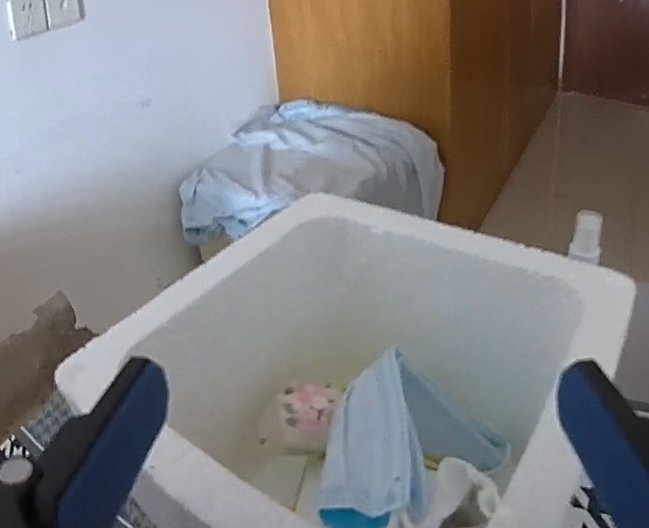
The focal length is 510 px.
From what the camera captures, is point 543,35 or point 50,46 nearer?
point 50,46

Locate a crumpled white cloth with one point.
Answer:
[465,491]

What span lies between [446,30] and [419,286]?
1167 mm

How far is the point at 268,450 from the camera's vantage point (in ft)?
0.936

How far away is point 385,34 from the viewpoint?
4.274 feet

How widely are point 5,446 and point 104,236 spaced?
35.83 inches

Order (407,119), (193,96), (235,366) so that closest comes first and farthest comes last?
(235,366) < (193,96) < (407,119)

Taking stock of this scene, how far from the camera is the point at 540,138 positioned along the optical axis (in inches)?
102.19

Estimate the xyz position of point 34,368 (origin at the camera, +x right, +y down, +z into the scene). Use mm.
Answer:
(-693, 259, 1056)

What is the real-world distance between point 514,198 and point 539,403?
200.8 cm

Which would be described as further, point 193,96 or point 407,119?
point 407,119

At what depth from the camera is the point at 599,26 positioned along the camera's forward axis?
290.7 cm

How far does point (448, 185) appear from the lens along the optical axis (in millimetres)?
1464

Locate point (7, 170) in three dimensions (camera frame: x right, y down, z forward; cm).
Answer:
(-67.2, -18.0, 90.9)

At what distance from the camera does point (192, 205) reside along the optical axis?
1.283 meters

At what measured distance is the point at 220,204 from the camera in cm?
124.0

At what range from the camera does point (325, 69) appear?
1.469m

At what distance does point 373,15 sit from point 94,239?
0.949 metres

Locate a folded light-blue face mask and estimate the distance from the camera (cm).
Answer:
(388, 444), 19.7 cm
